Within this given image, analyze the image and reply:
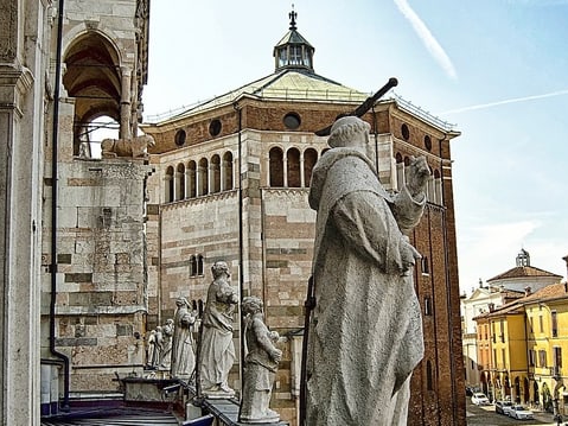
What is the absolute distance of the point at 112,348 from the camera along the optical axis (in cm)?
1417

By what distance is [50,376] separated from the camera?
12738 mm

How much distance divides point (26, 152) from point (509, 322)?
203ft

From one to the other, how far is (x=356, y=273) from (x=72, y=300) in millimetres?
11226

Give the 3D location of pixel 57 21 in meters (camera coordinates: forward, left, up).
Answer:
(14.26, 4.00, 3.38)

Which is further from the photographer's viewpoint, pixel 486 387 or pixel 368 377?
pixel 486 387

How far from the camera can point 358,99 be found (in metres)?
32.9

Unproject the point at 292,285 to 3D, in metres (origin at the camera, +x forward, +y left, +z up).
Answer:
(28.97, -0.30, -2.63)

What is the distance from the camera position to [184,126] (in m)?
32.9

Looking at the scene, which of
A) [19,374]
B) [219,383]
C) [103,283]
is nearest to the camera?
[19,374]

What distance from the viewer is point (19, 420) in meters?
5.15

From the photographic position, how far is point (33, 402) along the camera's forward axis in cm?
553

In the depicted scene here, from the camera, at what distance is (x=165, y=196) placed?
108 ft

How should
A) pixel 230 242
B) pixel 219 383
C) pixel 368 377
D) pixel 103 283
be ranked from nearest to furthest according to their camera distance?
pixel 368 377 → pixel 219 383 → pixel 103 283 → pixel 230 242

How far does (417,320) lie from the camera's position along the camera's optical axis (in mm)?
3616

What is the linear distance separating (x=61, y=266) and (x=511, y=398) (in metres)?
56.5

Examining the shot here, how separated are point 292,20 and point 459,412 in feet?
70.2

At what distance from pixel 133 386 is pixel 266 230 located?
1593 cm

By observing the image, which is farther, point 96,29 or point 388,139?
point 388,139

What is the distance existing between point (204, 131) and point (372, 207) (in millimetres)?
28919

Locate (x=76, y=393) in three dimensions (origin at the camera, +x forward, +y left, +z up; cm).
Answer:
(1381, 355, -309)

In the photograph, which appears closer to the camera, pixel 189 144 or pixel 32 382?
pixel 32 382

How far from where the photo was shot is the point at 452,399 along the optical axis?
107 feet
